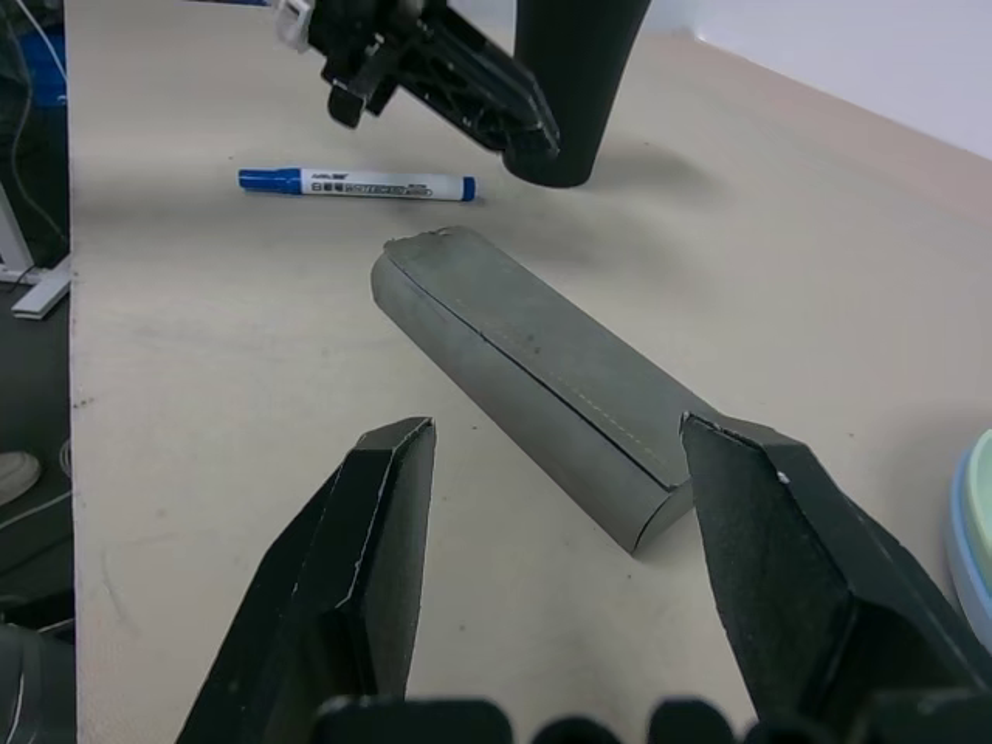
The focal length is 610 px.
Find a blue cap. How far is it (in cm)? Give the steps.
Pixel: (272, 182)
Opposite edges: (239, 181), (299, 181)
Apparent size = 299 - 239 = 60 px
Actual size ≈ 3.2 cm
Distance = focal length * actual size / apparent size = 610 * 3.2 / 60 = 32.5 cm
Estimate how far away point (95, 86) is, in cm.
41.1
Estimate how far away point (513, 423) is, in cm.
21.3
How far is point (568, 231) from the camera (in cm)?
34.8
